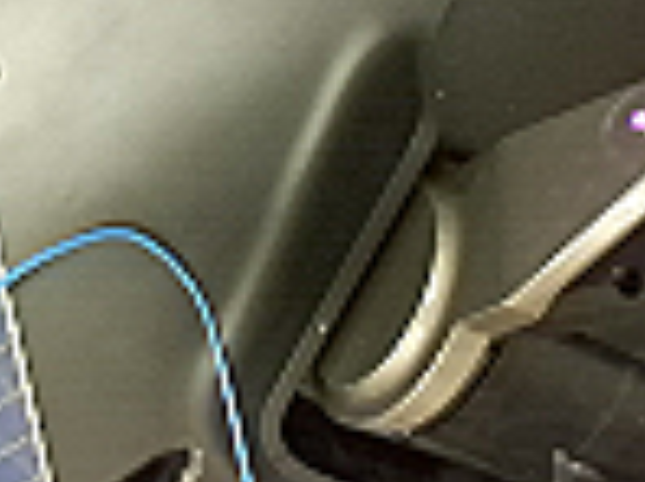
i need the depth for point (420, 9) 29.6 cm from the camera.
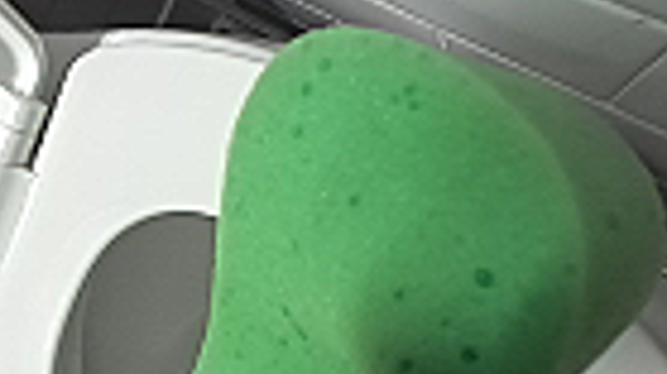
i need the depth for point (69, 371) 26.2 cm from the camera.
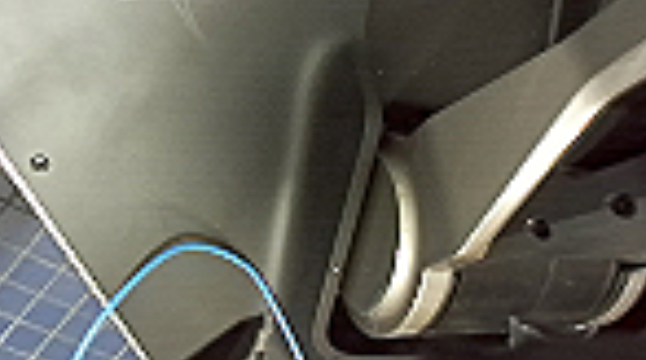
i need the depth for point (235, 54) 23.9 cm from the camera.
